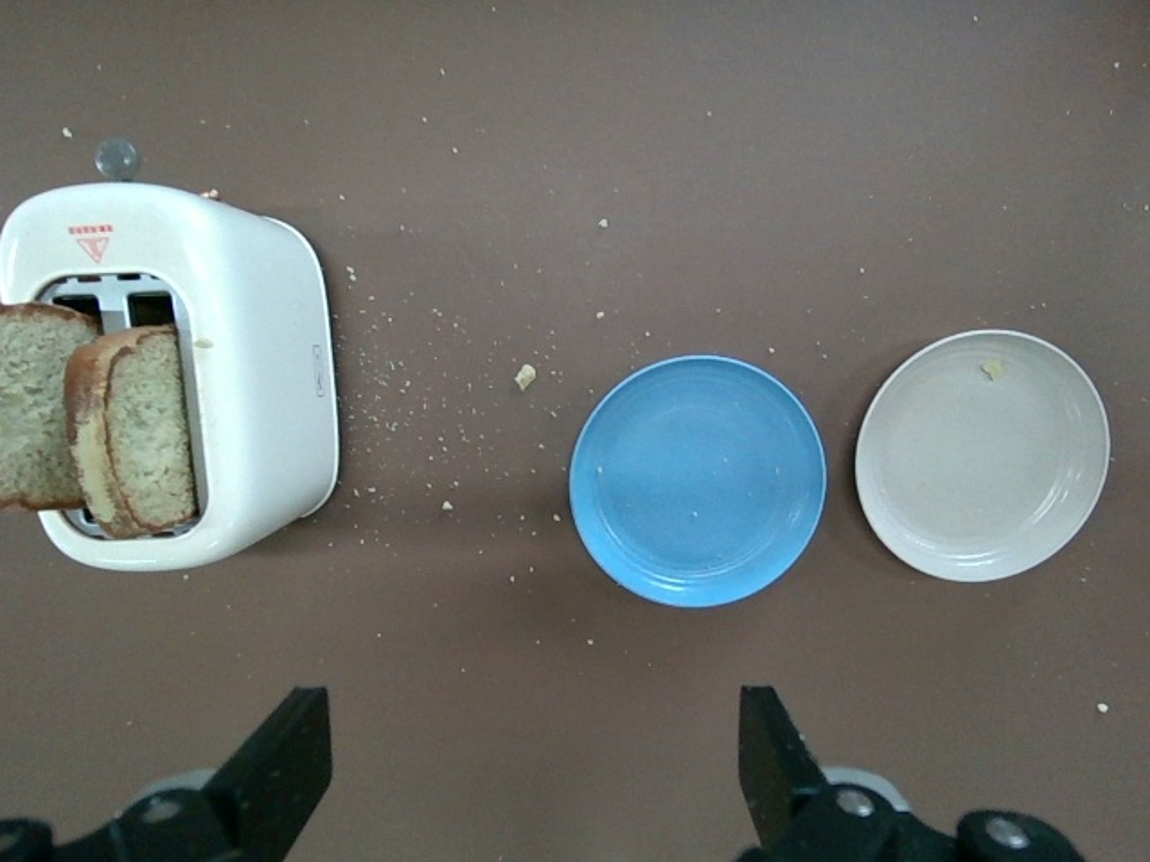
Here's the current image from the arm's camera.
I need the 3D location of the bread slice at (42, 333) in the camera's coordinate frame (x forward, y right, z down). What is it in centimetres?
(35.8, -28.0, -5.5)
